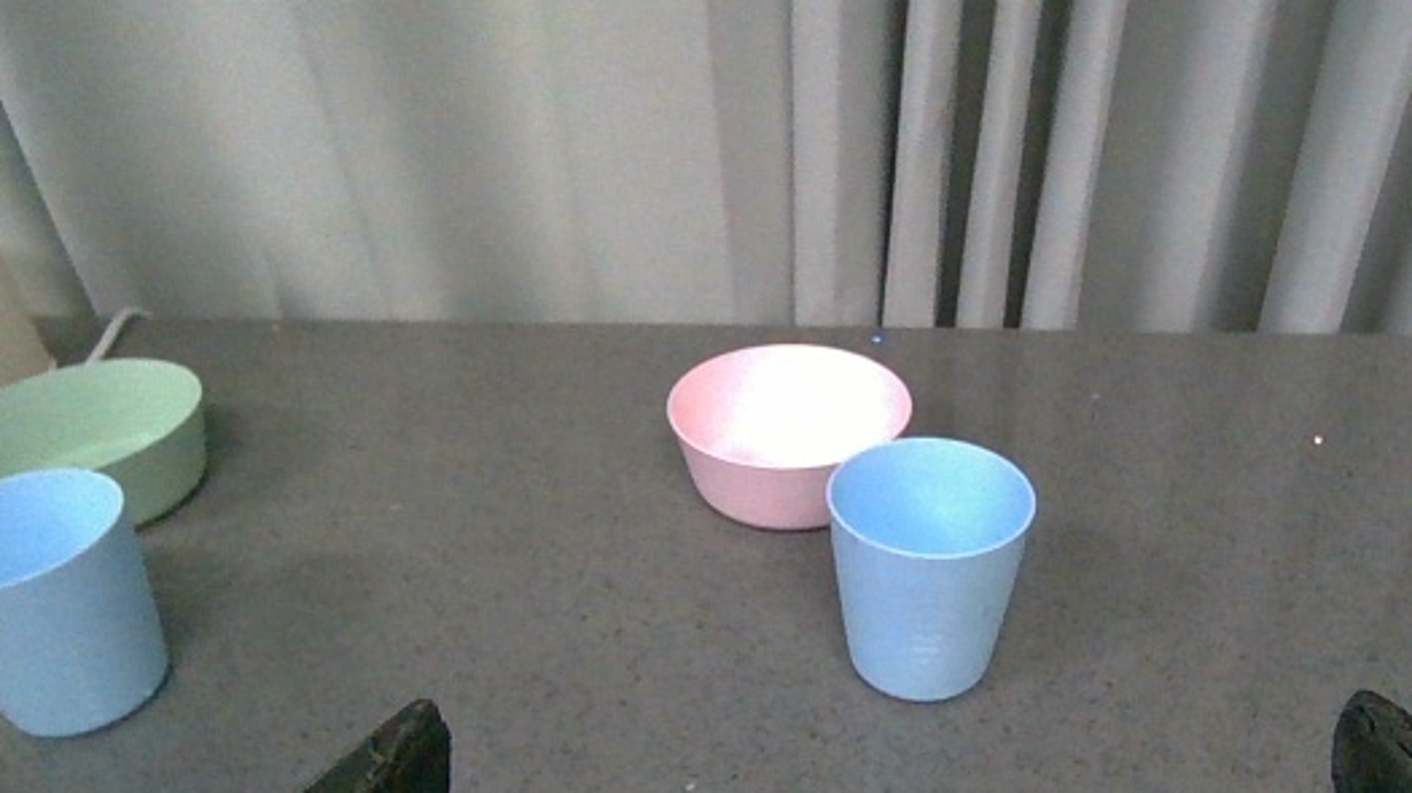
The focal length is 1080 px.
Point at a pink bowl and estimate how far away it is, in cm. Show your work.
Position in the image: (765, 418)
Edges: (679, 436), (894, 436)
Size in pixels = 894 − 679 = 215 px
Actual size ≈ 10.7 cm
Distance from the camera = focal length × actual size / size in pixels = 1080 × 10.7 / 215 = 53.7 cm
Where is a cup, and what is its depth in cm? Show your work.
Position in the image: (926, 512)
Edges: (930, 439), (930, 700)
Size in pixels = 700 − 439 = 261 px
Actual size ≈ 10.3 cm
Distance from the camera = focal length × actual size / size in pixels = 1080 × 10.3 / 261 = 42.6 cm
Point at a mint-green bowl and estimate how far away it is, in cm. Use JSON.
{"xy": [119, 418], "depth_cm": 57.7}
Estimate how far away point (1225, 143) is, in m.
0.626
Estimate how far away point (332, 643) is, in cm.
44.7
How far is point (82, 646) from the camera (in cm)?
38.5
